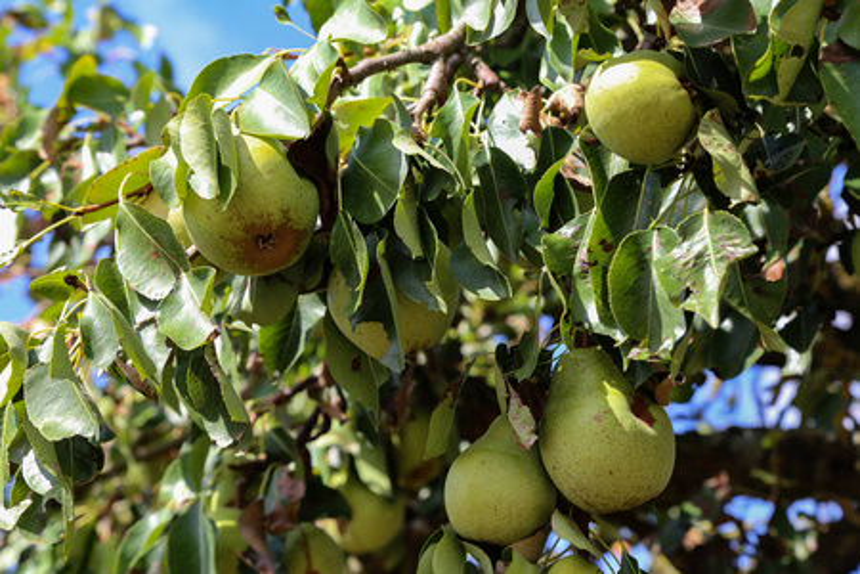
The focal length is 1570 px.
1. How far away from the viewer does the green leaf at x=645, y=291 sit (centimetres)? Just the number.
80.2
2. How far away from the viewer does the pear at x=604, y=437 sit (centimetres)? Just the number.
82.5
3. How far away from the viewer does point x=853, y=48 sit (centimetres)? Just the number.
76.4
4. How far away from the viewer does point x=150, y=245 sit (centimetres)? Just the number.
83.8
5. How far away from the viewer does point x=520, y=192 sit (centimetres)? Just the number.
89.4
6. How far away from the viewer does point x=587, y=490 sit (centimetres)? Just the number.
82.3
